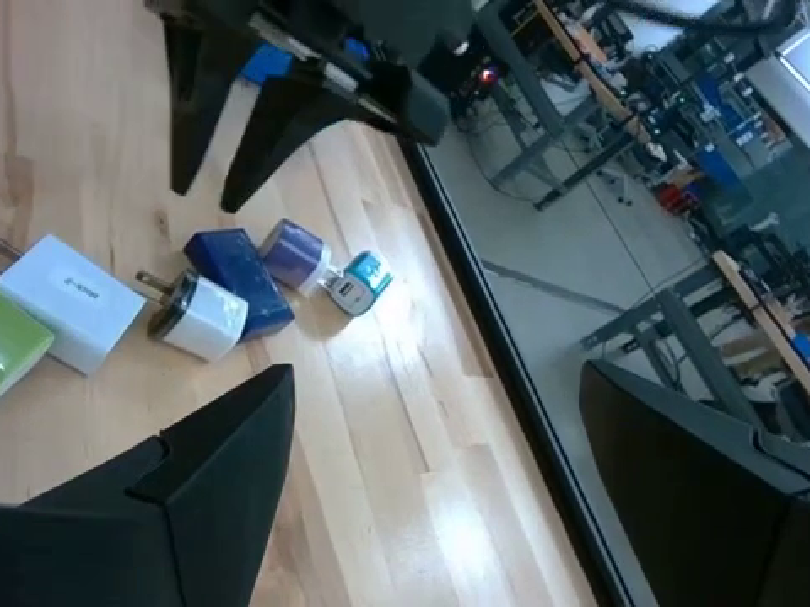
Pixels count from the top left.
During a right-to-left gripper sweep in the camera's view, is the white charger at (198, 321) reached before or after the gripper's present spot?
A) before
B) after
B) after
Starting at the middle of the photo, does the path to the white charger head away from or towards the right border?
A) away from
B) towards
A) away from
